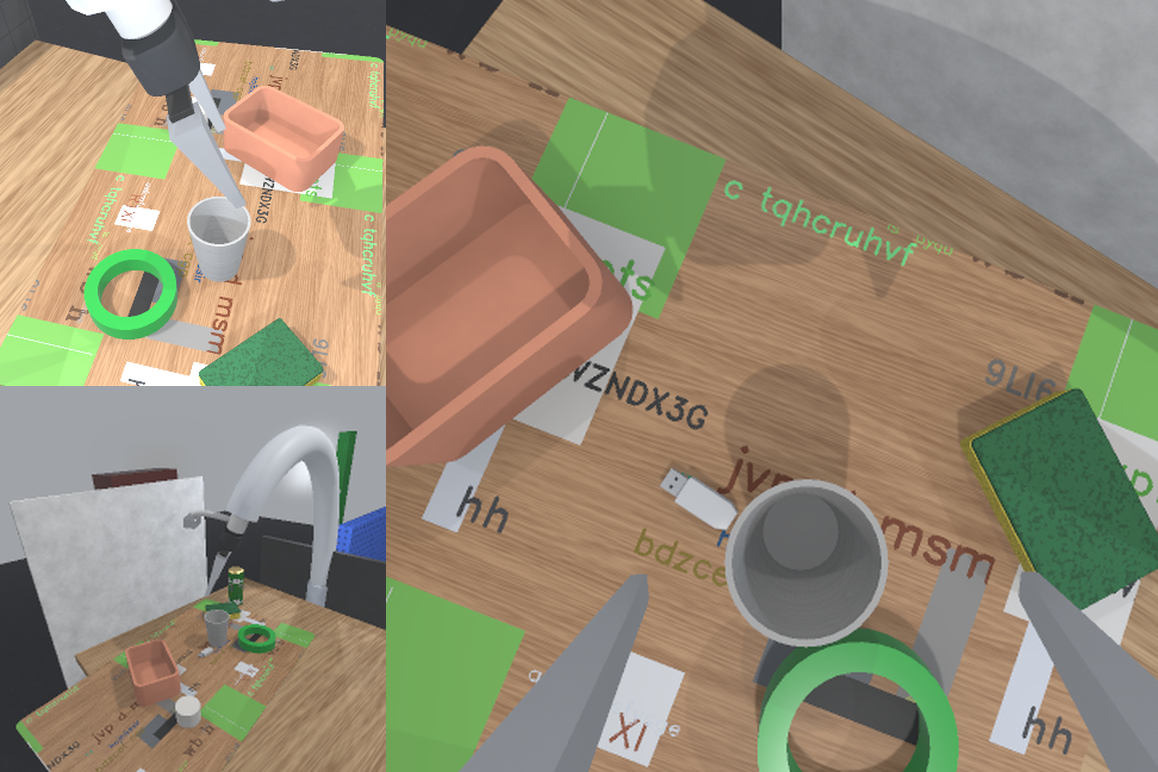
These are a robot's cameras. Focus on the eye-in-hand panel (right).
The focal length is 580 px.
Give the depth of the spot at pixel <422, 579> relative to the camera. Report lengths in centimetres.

34.0 cm

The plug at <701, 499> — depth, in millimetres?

331 mm

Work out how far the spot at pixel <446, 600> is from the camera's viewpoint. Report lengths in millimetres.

338 mm

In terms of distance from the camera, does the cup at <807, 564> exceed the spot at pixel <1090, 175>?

no

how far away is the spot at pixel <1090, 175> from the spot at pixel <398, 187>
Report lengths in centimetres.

70.6 cm

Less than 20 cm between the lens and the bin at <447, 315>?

no

